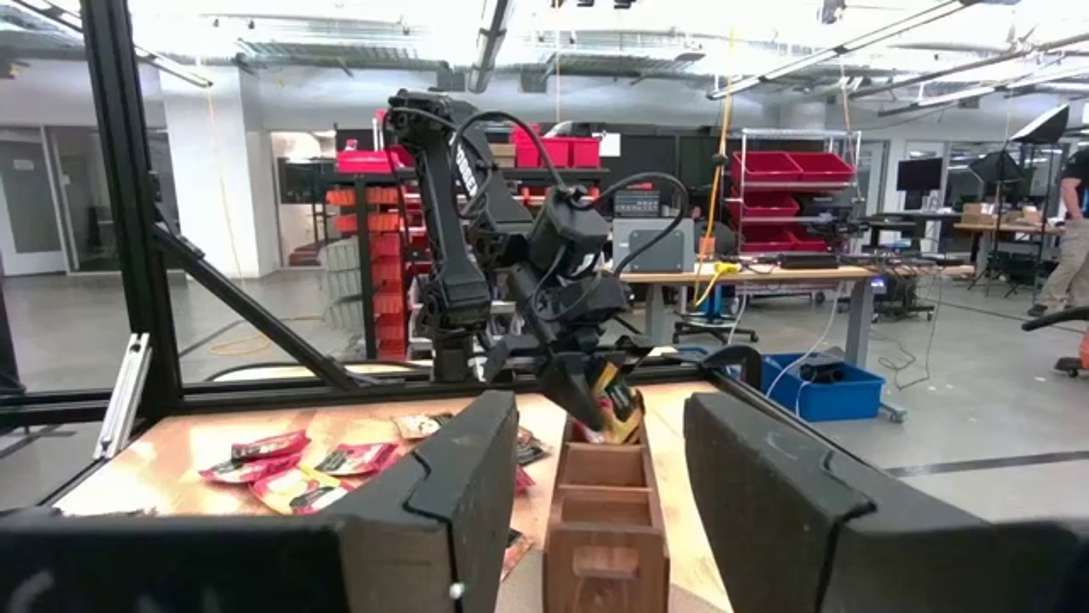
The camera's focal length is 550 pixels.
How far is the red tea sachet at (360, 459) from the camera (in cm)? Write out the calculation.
Actual size ≈ 6.6 cm
Edges: (320, 461), (386, 458)
Size in the image = sqrt((386 - 320)^2 + (461 - 458)^2) = 66 px
Distance = focal length * actual size / size in the image = 550 * 6.6 / 66 = 55.0 cm
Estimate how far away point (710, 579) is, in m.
0.399
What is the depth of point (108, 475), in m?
0.533
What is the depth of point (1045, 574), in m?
0.037
